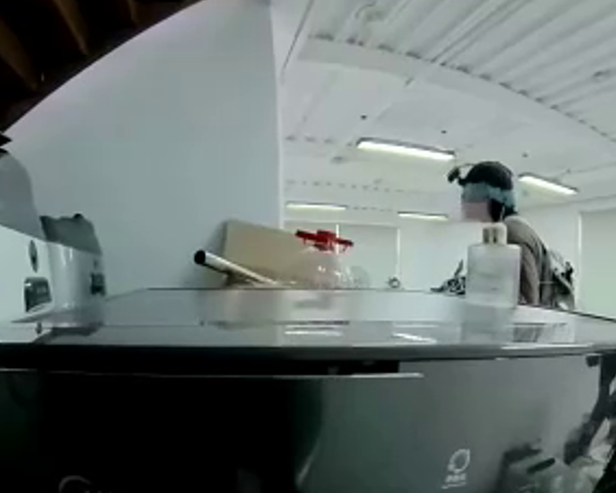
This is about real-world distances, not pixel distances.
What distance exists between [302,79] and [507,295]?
2858 mm

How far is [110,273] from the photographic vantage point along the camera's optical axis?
1.32m

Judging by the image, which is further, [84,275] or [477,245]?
[84,275]

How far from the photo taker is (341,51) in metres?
2.50

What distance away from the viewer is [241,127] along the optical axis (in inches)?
63.17

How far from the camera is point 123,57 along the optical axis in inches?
54.35

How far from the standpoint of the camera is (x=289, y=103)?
339.5 centimetres

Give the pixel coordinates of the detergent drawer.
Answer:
[162, 437]

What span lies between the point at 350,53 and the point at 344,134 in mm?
1622

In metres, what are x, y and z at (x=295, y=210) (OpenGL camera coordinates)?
(-0.223, 0.706, -6.724)

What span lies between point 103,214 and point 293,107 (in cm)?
261.4

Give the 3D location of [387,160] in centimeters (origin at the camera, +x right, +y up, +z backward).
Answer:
(104.3, 112.3, -457.0)

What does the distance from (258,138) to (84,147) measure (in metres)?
0.82

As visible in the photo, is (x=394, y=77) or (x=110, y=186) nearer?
(x=110, y=186)

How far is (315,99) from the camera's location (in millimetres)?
3325

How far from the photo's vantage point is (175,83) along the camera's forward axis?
4.864 feet

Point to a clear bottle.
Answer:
[492,262]

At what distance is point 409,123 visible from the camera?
12.570 feet

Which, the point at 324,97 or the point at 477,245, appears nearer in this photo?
the point at 477,245
